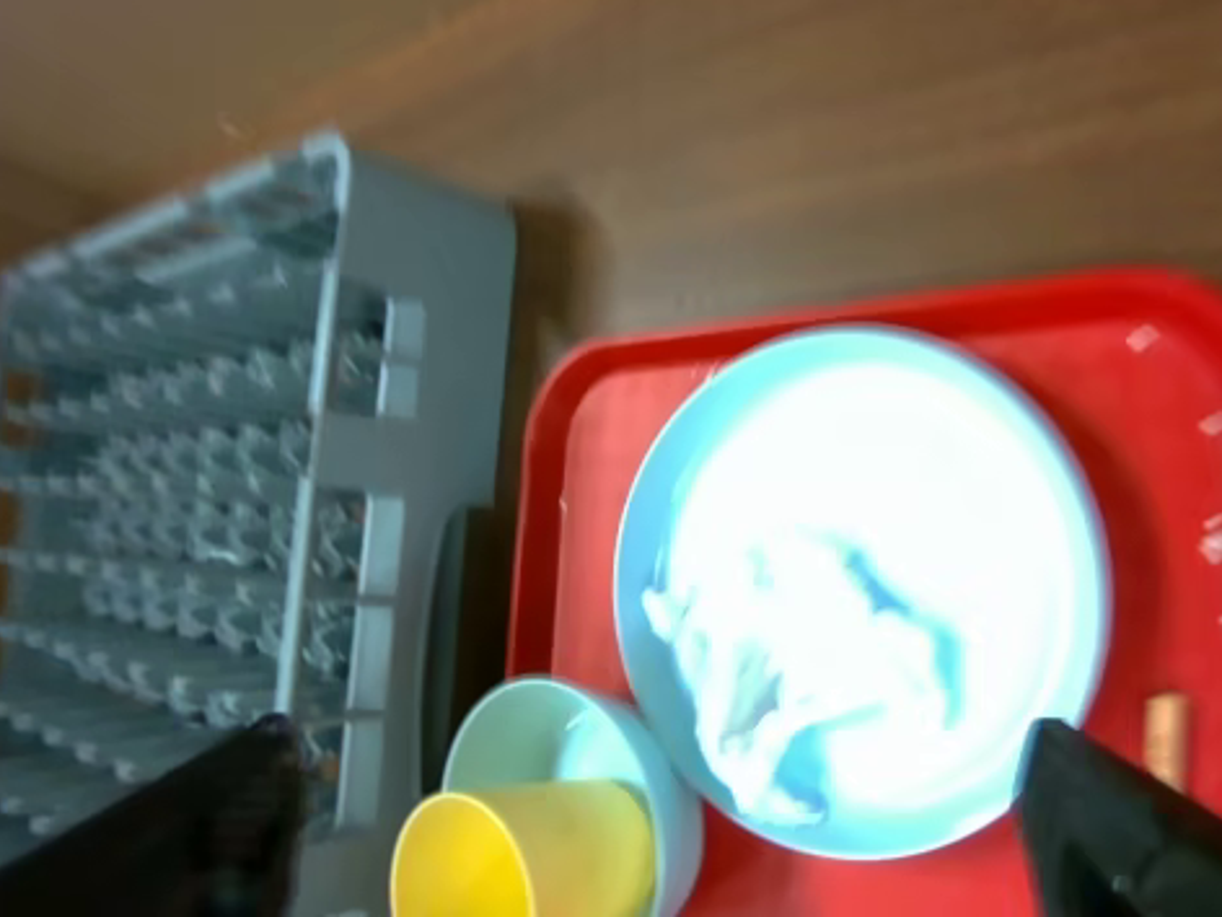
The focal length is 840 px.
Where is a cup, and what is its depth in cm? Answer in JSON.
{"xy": [524, 850], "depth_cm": 28.1}
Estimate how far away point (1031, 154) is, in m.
0.300
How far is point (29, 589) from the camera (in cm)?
66.3
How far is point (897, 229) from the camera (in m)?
0.326
